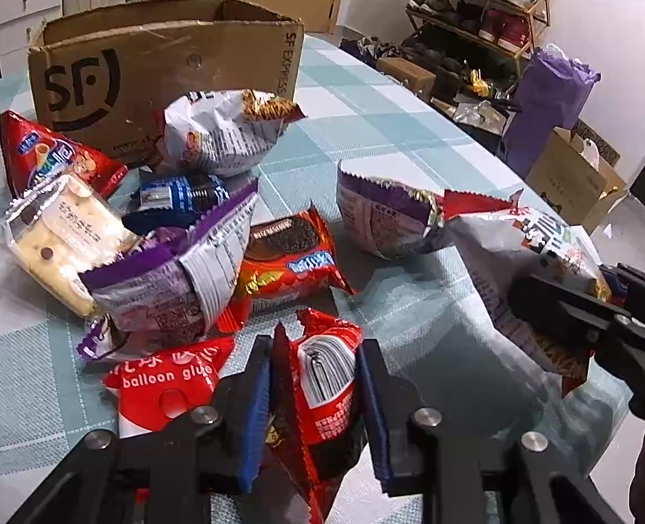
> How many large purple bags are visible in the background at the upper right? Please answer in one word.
One
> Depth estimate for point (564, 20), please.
about 41.8 in
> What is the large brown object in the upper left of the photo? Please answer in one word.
Box
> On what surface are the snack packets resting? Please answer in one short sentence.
They are resting on a table covered with a blue and white checked cloth.
